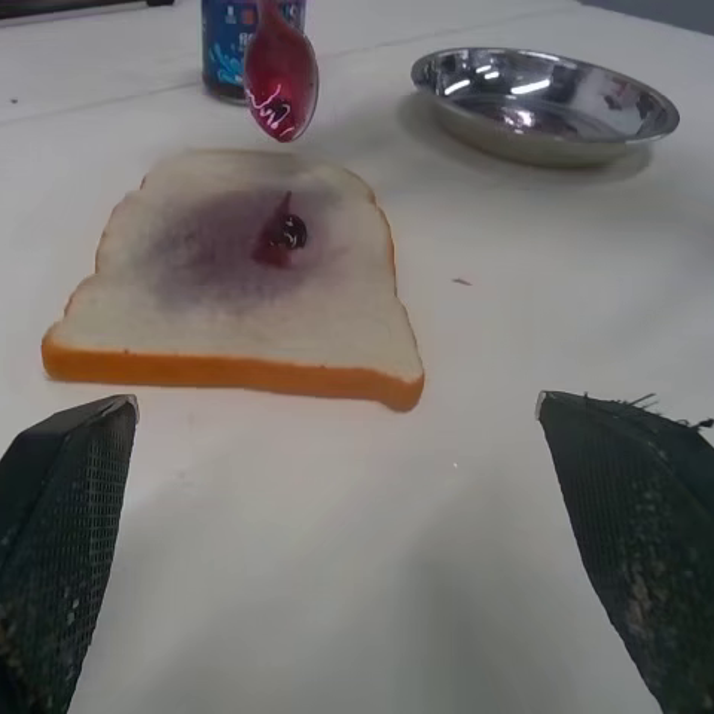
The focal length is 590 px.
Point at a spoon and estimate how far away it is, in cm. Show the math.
Location: (280, 55)
Opposite edges: (244, 71), (317, 71)
Apparent size = 317 − 244 = 73 px
True size ≈ 2.5 cm
Depth = focal length × true size ÷ apparent size = 590 × 2.5 ÷ 73 = 20.2 cm
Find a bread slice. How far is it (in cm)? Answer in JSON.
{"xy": [177, 308], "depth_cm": 17.7}
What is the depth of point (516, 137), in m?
0.278
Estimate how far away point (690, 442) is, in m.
0.073
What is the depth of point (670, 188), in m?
0.294
